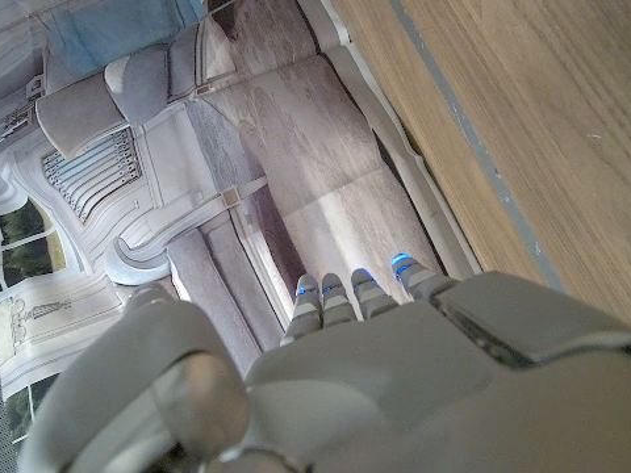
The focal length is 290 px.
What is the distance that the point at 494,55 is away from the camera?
25.9 centimetres

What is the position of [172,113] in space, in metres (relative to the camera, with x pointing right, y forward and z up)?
(-0.240, 0.474, 0.188)

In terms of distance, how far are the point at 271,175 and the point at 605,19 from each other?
0.338m

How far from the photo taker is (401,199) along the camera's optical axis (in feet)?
1.334

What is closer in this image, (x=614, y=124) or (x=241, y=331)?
(x=614, y=124)

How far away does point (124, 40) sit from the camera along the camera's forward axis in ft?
1.965

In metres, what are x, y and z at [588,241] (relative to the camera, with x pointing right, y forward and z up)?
(0.204, 0.242, -0.004)

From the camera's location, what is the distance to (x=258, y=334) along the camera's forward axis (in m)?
0.424

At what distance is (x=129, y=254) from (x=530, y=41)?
0.562m

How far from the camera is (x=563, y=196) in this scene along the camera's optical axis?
0.248 meters

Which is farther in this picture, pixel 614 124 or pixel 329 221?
pixel 329 221

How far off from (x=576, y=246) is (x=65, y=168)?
70.4 cm

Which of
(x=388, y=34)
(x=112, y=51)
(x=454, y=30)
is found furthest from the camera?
(x=112, y=51)

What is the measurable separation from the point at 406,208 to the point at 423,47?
16.7 cm

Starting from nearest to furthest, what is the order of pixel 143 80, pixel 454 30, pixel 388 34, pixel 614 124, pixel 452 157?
pixel 614 124
pixel 454 30
pixel 452 157
pixel 388 34
pixel 143 80

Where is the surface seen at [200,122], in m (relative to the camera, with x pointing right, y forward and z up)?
(-0.187, 0.462, 0.168)

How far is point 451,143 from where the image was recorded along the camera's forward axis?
0.363 metres

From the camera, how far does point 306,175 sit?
42.6cm

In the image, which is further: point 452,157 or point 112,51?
point 112,51

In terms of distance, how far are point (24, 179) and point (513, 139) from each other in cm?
76.8

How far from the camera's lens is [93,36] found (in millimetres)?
606

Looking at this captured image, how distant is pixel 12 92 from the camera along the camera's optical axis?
1.946 feet

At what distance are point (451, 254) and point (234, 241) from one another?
0.295 metres
